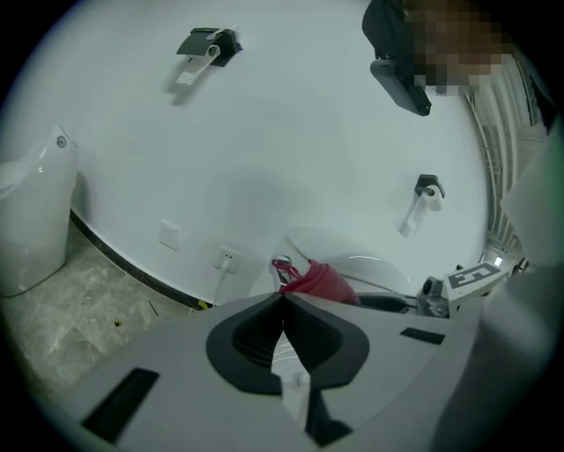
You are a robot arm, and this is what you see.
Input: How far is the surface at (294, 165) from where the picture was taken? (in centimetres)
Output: 41.1 cm
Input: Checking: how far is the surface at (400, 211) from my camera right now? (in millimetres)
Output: 502 mm
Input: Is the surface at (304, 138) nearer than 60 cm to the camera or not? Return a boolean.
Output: true
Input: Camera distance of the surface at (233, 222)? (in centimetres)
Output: 44.4 cm
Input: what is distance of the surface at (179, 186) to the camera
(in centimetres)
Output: 38.6 cm
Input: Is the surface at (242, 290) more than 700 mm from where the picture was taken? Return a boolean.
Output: false
